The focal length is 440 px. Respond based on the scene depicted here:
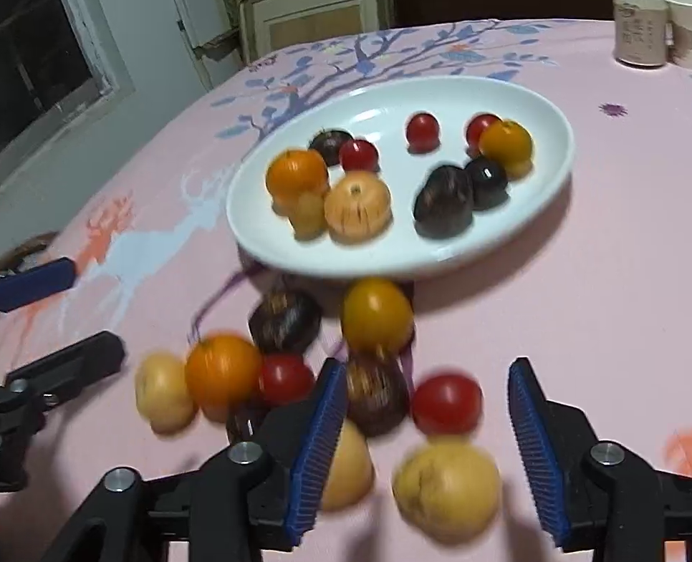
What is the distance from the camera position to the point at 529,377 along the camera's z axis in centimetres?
10.1

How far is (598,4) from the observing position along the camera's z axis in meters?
0.925

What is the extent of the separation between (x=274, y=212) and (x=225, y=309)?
8.6 cm

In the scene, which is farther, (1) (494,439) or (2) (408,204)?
(2) (408,204)

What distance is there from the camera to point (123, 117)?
4.260 feet

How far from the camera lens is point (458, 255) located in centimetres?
21.4

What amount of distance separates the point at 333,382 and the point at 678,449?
15.4 cm

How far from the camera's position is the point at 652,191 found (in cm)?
24.4

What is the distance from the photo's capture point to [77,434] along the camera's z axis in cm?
25.4

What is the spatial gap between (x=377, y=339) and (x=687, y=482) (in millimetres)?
161

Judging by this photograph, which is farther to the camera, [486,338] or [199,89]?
[199,89]

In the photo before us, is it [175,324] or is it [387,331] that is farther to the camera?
[175,324]

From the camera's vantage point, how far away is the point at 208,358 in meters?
0.219

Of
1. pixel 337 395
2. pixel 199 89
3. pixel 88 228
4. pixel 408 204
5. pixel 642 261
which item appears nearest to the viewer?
pixel 337 395

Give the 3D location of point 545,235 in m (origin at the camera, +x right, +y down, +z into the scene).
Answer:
(0.122, -0.028, 0.251)

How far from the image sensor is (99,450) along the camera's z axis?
241mm

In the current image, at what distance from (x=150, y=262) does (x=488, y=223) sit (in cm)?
28.2

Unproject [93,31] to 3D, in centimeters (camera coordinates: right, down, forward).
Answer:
(-90.8, -80.6, 114.2)

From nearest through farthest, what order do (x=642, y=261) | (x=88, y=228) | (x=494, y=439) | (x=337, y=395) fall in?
(x=337, y=395) < (x=494, y=439) < (x=642, y=261) < (x=88, y=228)

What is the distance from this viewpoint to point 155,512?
71 mm

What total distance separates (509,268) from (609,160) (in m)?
0.137

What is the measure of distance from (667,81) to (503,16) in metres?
0.971

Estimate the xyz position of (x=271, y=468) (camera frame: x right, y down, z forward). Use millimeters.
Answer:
(-15, 36, 79)
